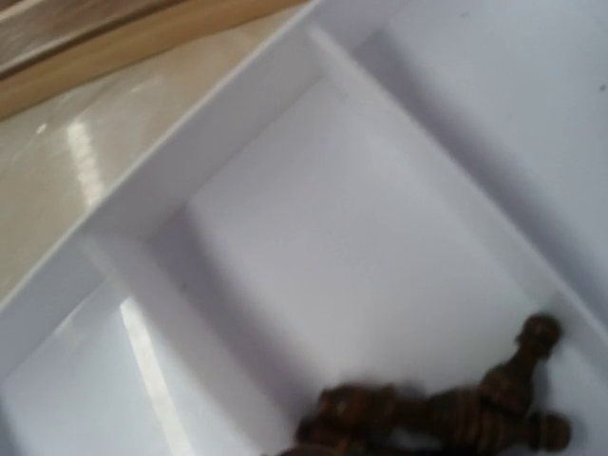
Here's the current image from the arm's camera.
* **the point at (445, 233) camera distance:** 5 in.
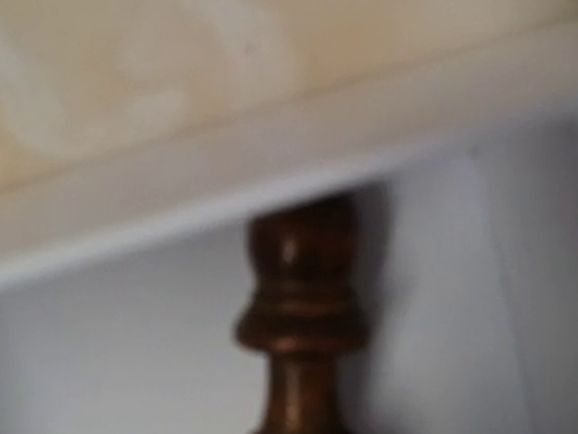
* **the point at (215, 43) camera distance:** 3 in.
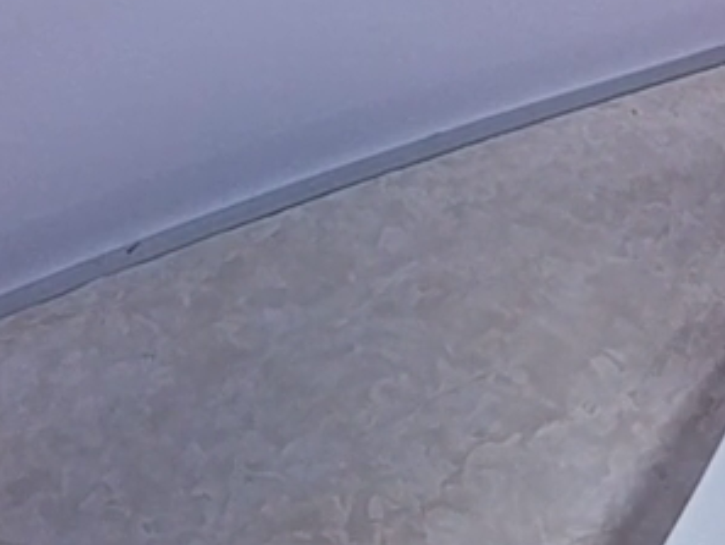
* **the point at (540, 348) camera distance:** 19 in.
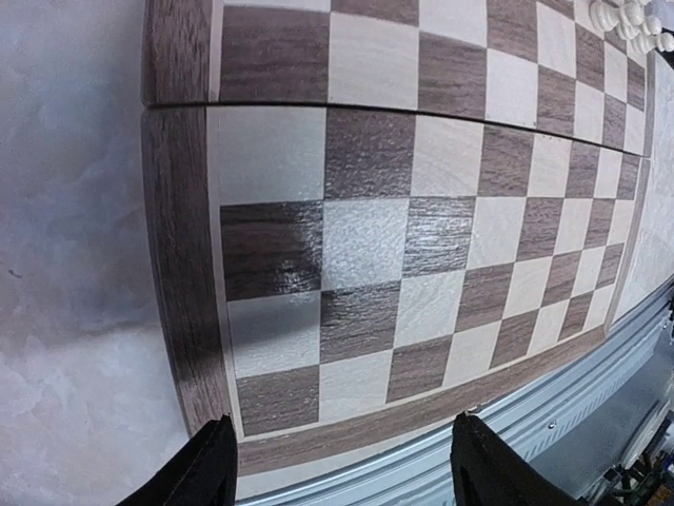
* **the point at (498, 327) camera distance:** 7 in.
